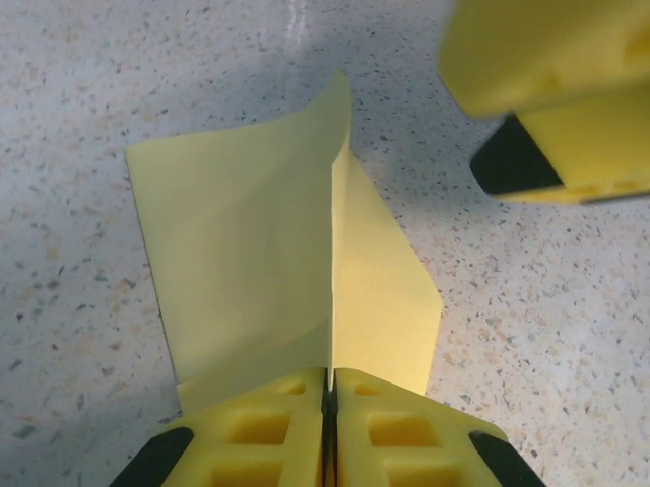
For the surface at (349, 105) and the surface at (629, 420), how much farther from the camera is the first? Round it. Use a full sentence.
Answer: The surface at (349, 105) is farther from the camera than the surface at (629, 420) by 6 centimetres.
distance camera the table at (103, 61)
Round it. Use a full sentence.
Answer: The table at (103, 61) appears at a camera distance of 18 centimetres.
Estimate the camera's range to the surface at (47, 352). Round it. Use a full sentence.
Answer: The surface at (47, 352) is at a depth of 11 centimetres.
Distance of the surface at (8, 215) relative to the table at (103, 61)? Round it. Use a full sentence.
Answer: The distance separating the table at (103, 61) and the surface at (8, 215) is roughly 9 centimetres.
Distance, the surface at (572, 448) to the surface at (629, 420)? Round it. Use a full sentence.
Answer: Going straight from the surface at (572, 448) to the surface at (629, 420) covers 3 centimetres.
